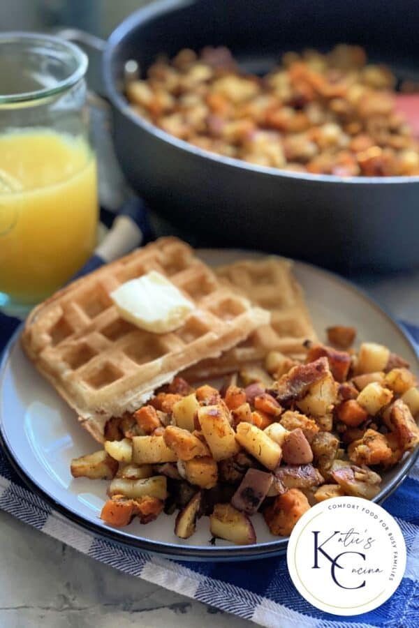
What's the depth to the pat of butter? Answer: about 0.580 meters
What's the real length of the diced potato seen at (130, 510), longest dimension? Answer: about 0.026 meters
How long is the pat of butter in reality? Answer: about 0.039 meters
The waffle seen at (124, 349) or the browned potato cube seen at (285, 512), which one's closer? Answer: the browned potato cube
